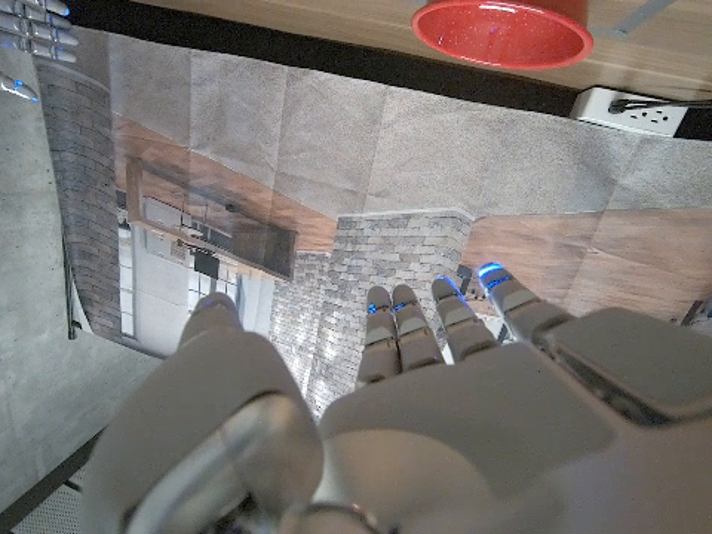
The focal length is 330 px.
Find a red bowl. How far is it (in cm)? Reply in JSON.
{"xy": [530, 34], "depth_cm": 34.5}
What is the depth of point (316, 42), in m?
0.680
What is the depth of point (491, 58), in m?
0.376
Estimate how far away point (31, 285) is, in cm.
105.0
